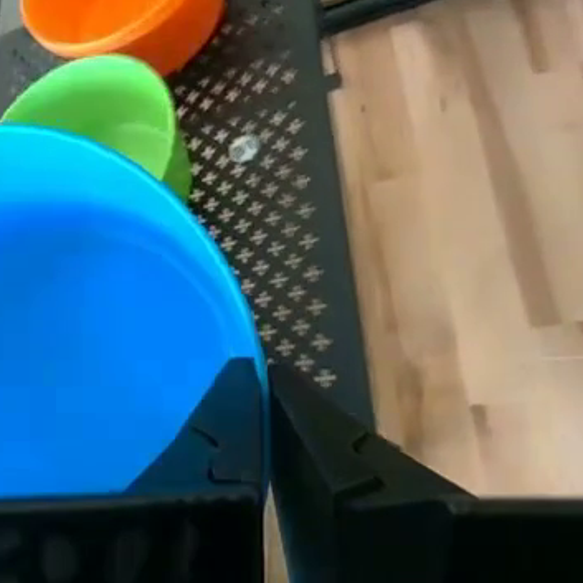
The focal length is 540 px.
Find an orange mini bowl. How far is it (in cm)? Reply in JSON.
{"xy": [146, 23], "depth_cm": 26.8}
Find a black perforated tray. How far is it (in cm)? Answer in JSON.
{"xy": [250, 88], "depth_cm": 28.9}
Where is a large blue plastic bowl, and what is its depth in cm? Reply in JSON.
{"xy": [7, 329], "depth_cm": 15.1}
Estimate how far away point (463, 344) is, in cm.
35.1
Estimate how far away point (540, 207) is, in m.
0.357
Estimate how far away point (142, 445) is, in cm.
14.7
